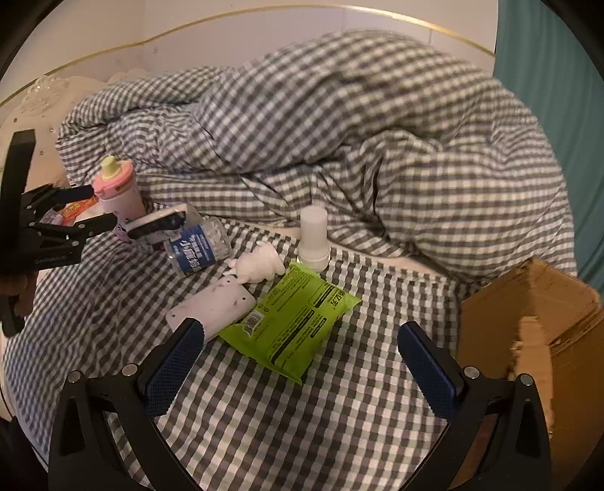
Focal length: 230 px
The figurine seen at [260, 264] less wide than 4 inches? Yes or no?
Yes.
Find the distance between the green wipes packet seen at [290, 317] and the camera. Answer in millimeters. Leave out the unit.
245
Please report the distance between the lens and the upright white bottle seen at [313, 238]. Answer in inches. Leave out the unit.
11.2
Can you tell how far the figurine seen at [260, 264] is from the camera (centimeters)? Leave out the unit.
29.7
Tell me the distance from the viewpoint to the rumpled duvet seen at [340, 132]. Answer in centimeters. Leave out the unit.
26.7
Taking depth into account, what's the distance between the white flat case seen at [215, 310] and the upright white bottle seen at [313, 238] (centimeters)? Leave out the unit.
14.6
